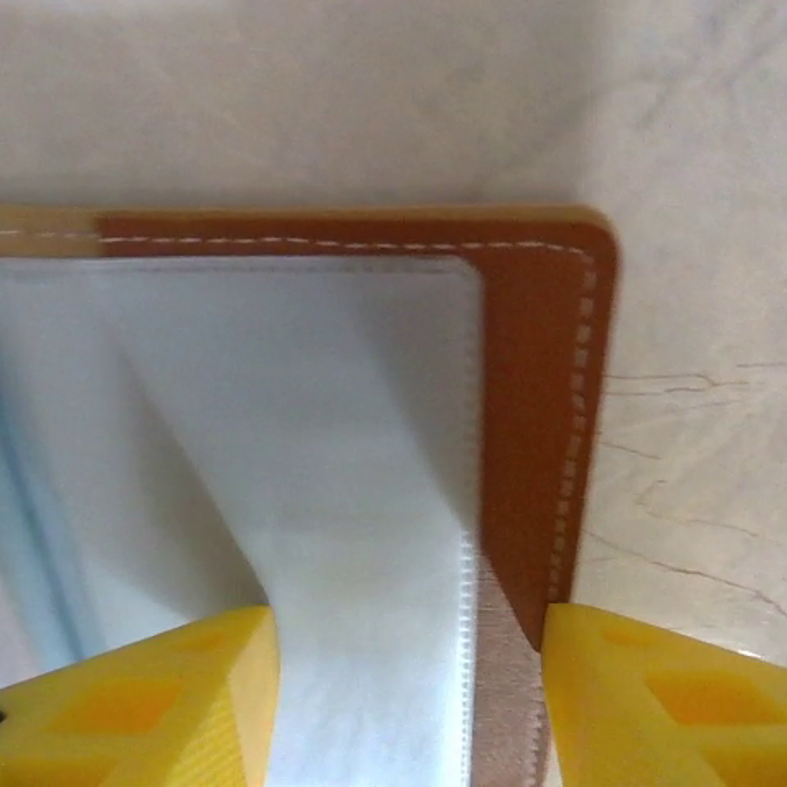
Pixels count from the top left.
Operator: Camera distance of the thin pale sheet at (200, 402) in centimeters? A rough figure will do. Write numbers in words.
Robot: Eight centimetres.
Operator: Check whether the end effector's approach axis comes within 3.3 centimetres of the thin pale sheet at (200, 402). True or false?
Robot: False.
